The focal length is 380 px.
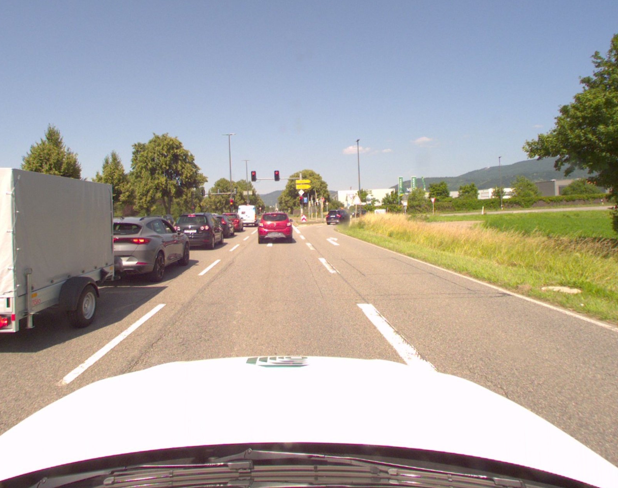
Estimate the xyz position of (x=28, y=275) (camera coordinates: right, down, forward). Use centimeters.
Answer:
(-318, 36, 397)

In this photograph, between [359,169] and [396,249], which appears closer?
[396,249]

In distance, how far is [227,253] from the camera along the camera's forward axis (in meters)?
14.1

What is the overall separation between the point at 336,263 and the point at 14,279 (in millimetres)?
8236

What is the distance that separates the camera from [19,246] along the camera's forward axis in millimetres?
3850

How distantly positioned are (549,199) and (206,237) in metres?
77.4

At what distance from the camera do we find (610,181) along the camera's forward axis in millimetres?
15386

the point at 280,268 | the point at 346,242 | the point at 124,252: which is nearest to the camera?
the point at 124,252

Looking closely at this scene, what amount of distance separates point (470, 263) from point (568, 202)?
77.7 meters

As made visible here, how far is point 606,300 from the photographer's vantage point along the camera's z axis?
6606mm

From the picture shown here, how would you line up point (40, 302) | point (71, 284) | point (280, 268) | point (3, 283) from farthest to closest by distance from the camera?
point (280, 268) > point (71, 284) > point (40, 302) > point (3, 283)

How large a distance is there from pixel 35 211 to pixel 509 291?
765 cm

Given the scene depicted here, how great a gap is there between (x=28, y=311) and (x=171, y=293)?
320 cm

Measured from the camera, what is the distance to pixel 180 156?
6551 cm

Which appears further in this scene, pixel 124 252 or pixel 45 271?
pixel 124 252

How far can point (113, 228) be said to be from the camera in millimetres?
6270

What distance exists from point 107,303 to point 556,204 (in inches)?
3333

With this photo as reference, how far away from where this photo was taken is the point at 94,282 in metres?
6.04

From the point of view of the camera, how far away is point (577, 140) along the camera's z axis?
1390 cm

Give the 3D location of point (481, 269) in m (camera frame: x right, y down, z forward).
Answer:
(3.96, 0.55, 9.36)

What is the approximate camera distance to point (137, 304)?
623 cm

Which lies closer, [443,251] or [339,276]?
[339,276]

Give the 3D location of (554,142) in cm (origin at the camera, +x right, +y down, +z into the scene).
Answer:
(934, -390, 1528)
